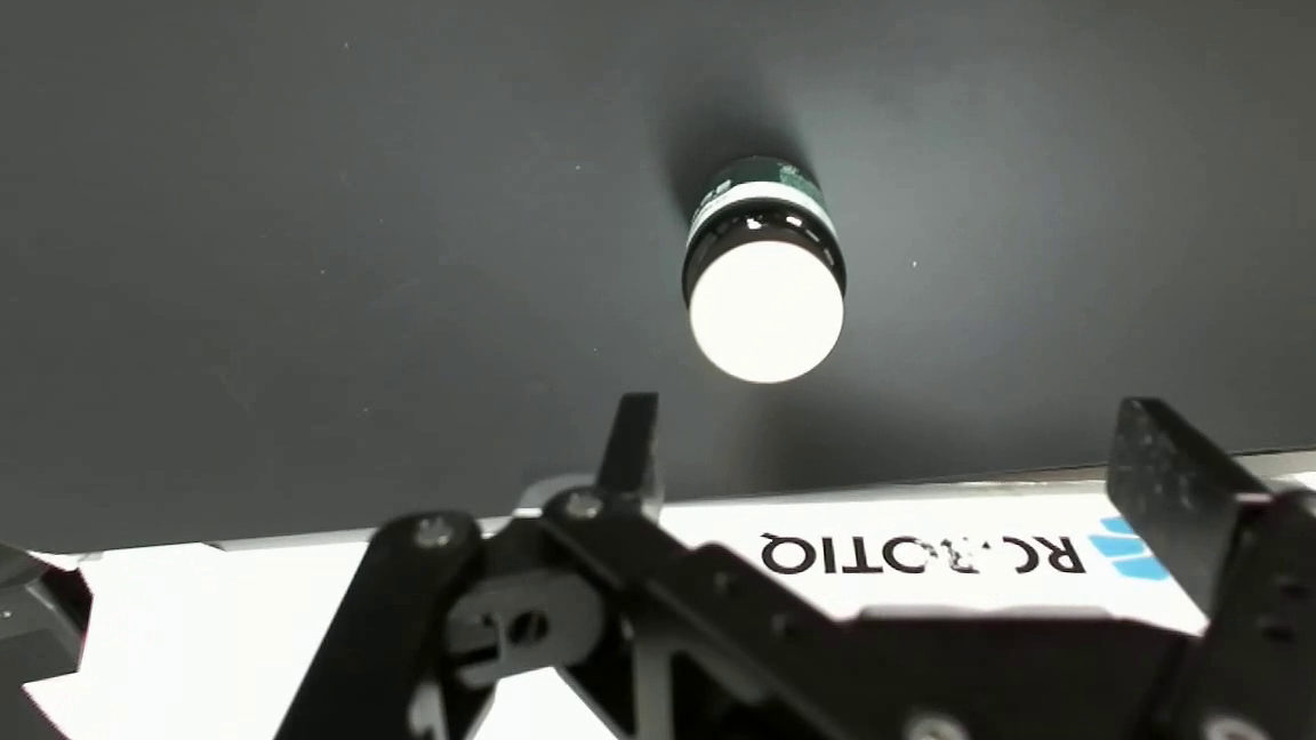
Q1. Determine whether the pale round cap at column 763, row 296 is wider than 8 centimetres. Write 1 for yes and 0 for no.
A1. 0

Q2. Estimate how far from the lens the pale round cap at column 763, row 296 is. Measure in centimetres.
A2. 29.0

